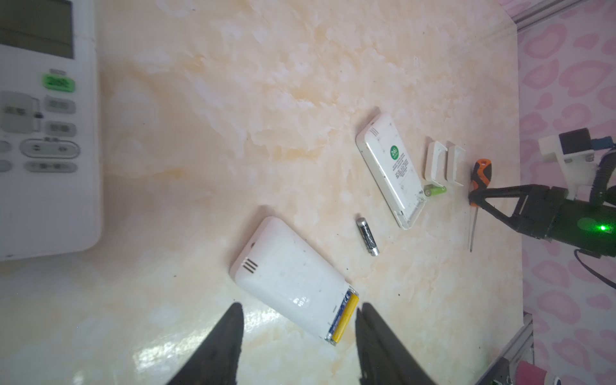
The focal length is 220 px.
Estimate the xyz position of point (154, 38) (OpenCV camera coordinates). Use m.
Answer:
(-0.093, -0.092, 0.137)

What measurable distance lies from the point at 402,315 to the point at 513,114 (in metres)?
0.56

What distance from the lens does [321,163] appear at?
0.678 feet

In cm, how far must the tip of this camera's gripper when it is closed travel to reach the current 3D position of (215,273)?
8.6

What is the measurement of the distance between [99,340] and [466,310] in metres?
0.48

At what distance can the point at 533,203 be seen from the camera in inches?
11.69

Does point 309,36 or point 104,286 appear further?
point 309,36

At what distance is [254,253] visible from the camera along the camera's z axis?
0.15m

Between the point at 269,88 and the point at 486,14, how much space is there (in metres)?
0.54

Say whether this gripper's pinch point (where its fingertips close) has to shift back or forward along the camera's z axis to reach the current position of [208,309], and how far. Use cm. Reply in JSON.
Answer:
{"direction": "forward", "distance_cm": 5.9}

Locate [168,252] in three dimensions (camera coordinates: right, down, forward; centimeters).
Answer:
(-8.5, 3.6, 14.0)

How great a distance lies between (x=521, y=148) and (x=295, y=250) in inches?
29.61

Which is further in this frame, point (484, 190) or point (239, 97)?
point (484, 190)

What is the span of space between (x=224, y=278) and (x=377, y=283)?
0.17 metres

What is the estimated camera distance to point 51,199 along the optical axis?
0.334 ft

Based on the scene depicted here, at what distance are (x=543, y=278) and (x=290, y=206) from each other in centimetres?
77.0

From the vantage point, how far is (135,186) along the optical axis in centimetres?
13.1

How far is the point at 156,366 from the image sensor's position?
0.14 m

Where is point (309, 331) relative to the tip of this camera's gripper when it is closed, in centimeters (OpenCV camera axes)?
(0.9, 6.2, 9.4)

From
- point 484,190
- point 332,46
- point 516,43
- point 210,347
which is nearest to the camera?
point 210,347

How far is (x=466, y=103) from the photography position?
1.241 ft

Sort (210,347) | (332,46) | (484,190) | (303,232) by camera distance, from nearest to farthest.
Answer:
(210,347), (303,232), (332,46), (484,190)

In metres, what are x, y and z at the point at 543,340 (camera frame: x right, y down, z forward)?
(0.640, 0.363, 0.566)

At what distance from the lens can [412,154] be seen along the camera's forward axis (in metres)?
0.29

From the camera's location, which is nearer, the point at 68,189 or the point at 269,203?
the point at 68,189

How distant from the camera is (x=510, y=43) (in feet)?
1.67

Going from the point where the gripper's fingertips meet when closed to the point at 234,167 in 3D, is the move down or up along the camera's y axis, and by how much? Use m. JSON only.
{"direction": "up", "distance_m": 0.069}
